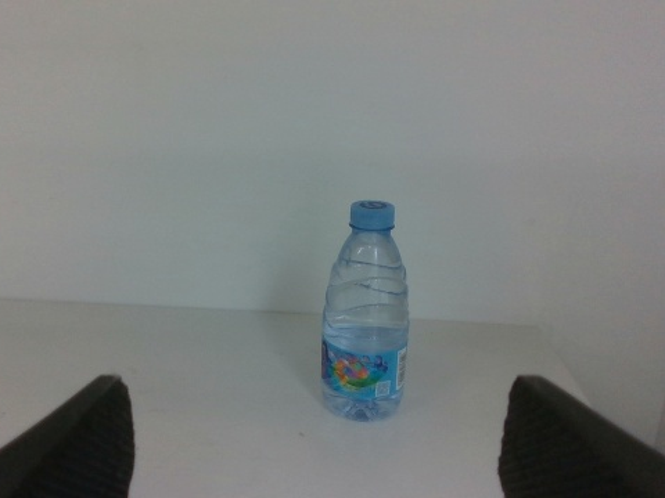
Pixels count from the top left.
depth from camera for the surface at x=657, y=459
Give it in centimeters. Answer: 8.9 centimeters
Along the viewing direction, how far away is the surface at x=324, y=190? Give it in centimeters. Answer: 63.6 centimeters
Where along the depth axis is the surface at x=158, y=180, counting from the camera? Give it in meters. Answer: 0.636 meters
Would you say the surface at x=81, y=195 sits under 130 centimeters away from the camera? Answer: Yes
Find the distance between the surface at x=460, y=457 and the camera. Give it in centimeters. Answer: 45.8 centimeters
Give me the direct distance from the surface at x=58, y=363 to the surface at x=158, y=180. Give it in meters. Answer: 0.205 meters
